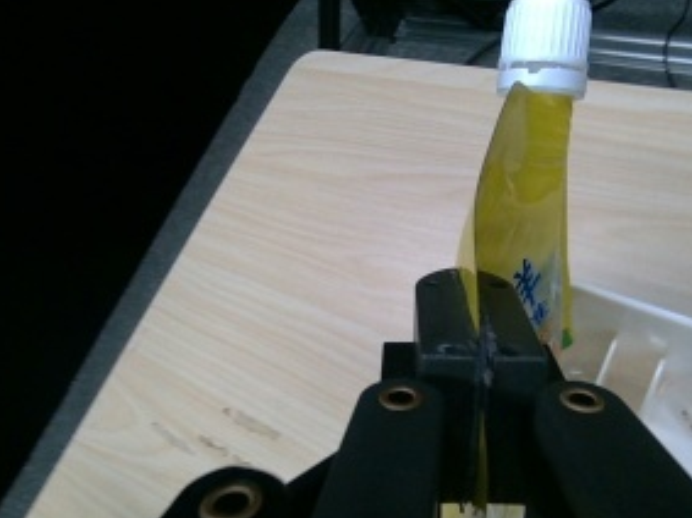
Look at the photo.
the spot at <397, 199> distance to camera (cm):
39
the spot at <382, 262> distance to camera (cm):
38
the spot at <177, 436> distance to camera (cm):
39
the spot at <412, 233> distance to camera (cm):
38
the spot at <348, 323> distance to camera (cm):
37
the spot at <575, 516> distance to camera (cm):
5
